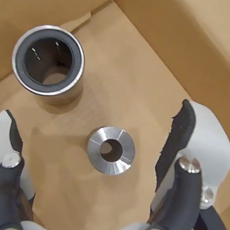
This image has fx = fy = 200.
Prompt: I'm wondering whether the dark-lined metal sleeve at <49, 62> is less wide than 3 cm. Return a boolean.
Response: False

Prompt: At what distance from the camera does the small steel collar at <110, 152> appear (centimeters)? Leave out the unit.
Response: 16.3

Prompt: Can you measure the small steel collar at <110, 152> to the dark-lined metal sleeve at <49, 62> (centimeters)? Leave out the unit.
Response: 9.6

